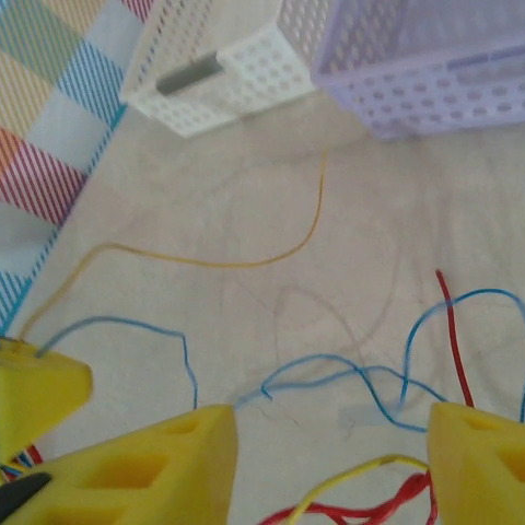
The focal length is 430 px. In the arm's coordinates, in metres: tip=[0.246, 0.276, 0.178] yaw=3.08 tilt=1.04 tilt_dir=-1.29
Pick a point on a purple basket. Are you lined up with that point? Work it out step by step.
Purple basket: at (418, 66)
Where the gripper would land if lowered straight down: (491, 464)
Offset right in the image ≈ 0.015 m (measured parallel to the ground, though from here the point appears left of the landing spot)
Offset up in the image ≈ 0.197 m
Image right, in the arm's axes = (cos(yaw), sin(yaw)) = (cos(3.08), sin(3.08)) = (-0.998, 0.062)
Image up, in the arm's axes = (-sin(yaw), cos(yaw)) = (-0.062, -0.998)
Move = offset right × image right + offset up × image up = 0.015 × (-0.998, 0.062) + 0.197 × (-0.062, -0.998) = (-0.027, -0.196) m
Target = tip + move = (0.246, 0.276) + (-0.027, -0.196) = (0.219, 0.080) m
Distance to move = √((-0.027)² + (-0.196)²) = 0.198 m
Lined up (within 0.02 m)? 0.198 ≥ 0.02, so no
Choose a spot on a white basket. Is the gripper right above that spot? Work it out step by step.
White basket: at (261, 43)
Where the gripper would land if lowered straight down: (491, 464)
Offset right in the image ≈ -0.106 m
Offset up in the image ≈ 0.311 m
Image right, in the arm's axes = (cos(yaw), sin(yaw)) = (cos(3.08), sin(3.08)) = (-0.998, 0.062)
Image up, in the arm's axes = (-sin(yaw), cos(yaw)) = (-0.062, -0.998)
Move = offset right × image right + offset up × image up = -0.106 × (-0.998, 0.062) + 0.311 × (-0.062, -0.998) = (0.087, -0.317) m
Target = tip + move = (0.246, 0.276) + (0.087, -0.317) = (0.333, -0.041) m
Distance to move = √(0.087² + (-0.317)²) = 0.329 m
Lined up (within 0.02 m)? 0.329 ≥ 0.02, so no
